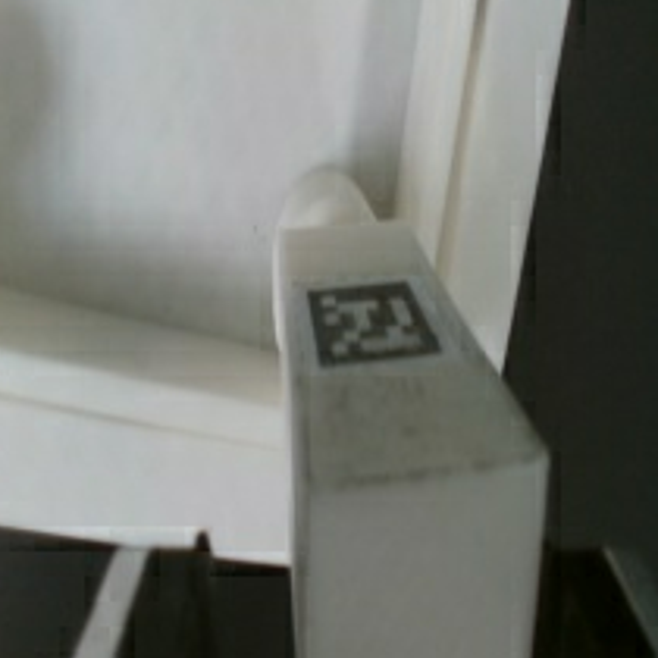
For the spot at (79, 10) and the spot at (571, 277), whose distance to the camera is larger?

spot at (571, 277)

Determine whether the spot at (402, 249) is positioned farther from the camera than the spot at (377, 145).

nope

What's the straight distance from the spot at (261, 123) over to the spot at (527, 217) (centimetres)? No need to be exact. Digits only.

7

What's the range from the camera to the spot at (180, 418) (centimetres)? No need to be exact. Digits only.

13

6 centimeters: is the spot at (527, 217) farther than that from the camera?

yep

